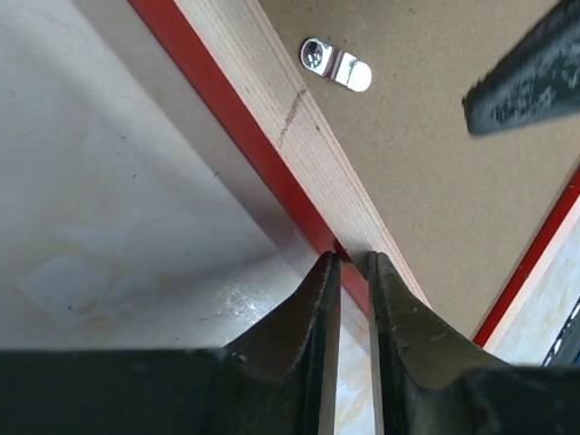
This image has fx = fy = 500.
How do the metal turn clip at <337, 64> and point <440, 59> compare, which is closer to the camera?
the metal turn clip at <337, 64>
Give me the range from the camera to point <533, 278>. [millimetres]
235 millimetres
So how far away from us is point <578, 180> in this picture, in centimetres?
23.6 centimetres
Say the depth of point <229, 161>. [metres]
0.132 metres
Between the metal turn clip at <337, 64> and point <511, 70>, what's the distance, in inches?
2.1 inches
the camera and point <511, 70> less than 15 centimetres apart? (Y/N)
Y
